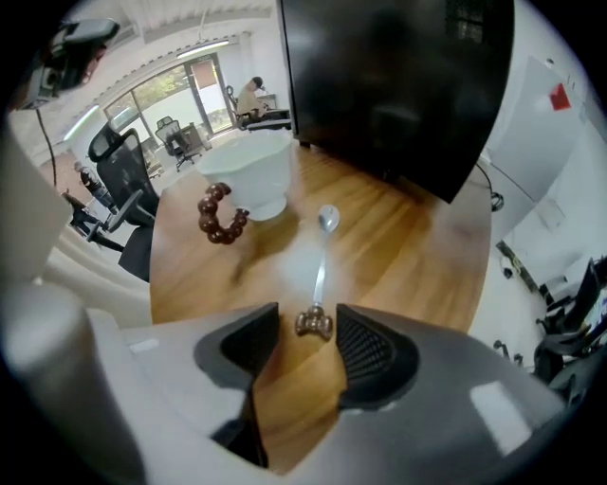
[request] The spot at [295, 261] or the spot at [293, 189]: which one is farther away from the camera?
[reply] The spot at [293, 189].
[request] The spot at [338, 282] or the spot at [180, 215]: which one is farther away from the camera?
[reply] The spot at [180, 215].
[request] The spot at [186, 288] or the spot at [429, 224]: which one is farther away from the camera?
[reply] The spot at [429, 224].
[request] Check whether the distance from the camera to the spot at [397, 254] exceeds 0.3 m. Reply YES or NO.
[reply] NO.
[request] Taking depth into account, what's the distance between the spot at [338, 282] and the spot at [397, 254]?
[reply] 0.073 m.
